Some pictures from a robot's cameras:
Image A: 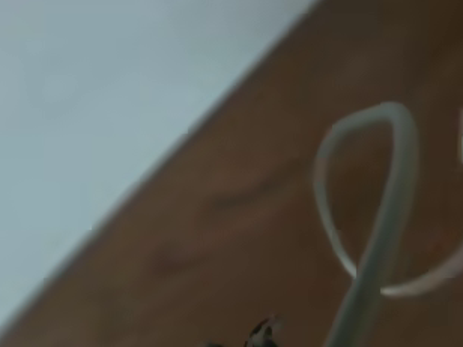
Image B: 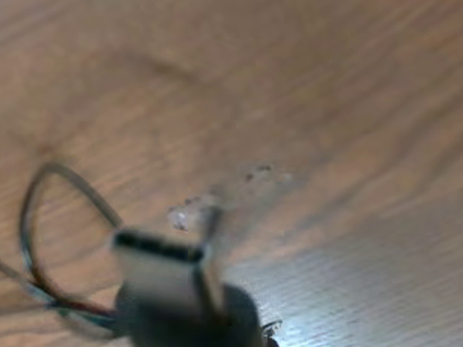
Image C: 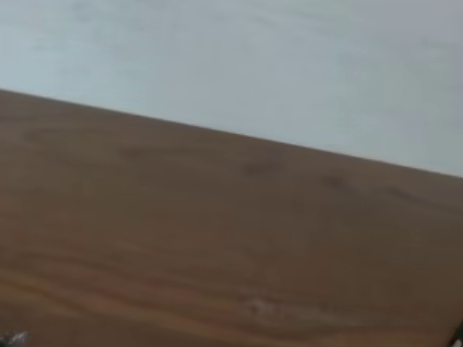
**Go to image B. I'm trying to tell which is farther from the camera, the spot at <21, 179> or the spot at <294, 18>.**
The spot at <21, 179>.

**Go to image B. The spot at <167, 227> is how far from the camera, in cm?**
30.9 cm.

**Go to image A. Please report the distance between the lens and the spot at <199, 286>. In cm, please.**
40.8 cm.

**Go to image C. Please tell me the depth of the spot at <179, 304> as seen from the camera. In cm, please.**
34.0 cm.

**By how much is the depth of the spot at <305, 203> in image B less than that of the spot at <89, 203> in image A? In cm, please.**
15.6 cm.

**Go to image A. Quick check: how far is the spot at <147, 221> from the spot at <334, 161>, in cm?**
18.3 cm.

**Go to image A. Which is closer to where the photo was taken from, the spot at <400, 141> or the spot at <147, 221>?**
The spot at <400, 141>.

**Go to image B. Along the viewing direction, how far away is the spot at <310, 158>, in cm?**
28.7 cm.

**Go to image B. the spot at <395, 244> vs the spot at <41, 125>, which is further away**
The spot at <41, 125>.

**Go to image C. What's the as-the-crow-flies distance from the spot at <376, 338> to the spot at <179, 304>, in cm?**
14.3 cm.

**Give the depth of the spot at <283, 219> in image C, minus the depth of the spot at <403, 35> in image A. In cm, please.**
9.6 cm.

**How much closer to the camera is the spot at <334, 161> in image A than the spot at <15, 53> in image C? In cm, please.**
23.2 cm.

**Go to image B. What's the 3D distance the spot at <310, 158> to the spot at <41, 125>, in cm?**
17.7 cm.

